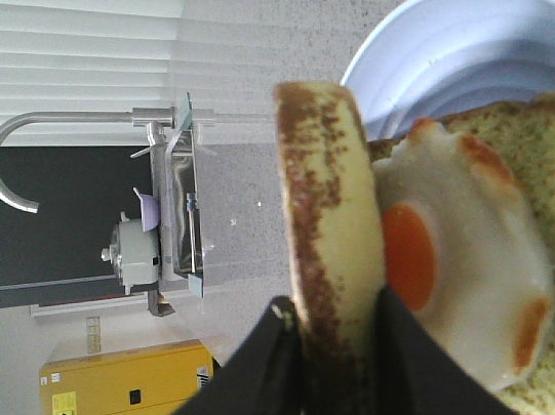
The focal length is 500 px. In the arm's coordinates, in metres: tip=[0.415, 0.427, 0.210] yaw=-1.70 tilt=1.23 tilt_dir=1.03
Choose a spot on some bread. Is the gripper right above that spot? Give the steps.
Bread: pixel (326, 178)
Where the gripper would land: (520, 311)
Gap right in the picture: about 0.015 m (measured in the arm's xy plane; from this camera angle, the point appears left of the landing spot)
Gap up in the picture: about 0.034 m
Picture right, in the arm's axes = (cos(yaw), sin(yaw)) = (cos(-1.70), sin(-1.70)) = (-0.129, -0.992)
Picture up, in the arm's axes = (-sin(yaw), cos(yaw)) = (0.992, -0.129)
Move = gap right * picture right + gap up * picture up = 0.015 * (-0.129, -0.992) + 0.034 * (0.992, -0.129) = (0.032, -0.019) m
Goal = tip + move = (0.415, 0.427) + (0.032, -0.019) = (0.447, 0.408) m
Distance to move = sqrt(0.032^2 + (-0.019)^2) = 0.037 m
Lined up (within 0.02 m)? 0.037 >= 0.02, so no
